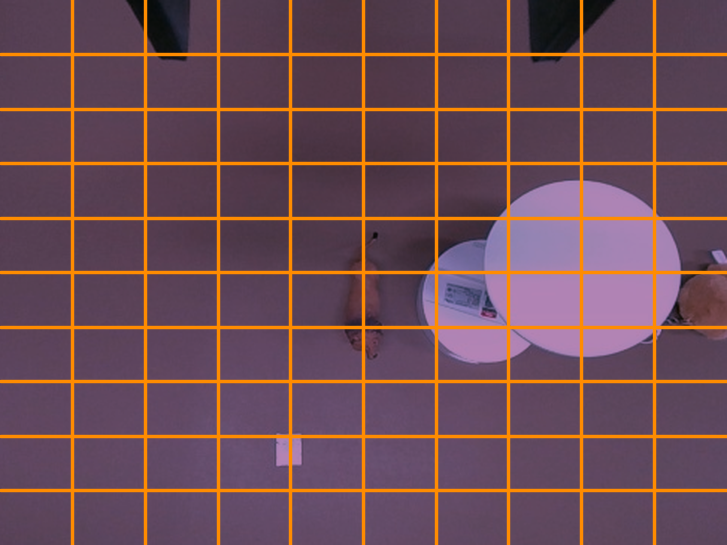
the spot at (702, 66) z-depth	653 millimeters
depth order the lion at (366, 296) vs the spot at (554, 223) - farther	the lion at (366, 296)
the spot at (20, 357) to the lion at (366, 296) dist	349 millimeters
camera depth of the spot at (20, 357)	550 millimeters
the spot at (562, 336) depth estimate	373 millimeters
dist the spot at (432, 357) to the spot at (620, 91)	355 millimeters
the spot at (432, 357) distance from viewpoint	578 millimeters
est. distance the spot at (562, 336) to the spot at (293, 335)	280 millimeters
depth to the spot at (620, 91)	642 millimeters
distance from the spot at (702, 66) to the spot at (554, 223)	408 millimeters
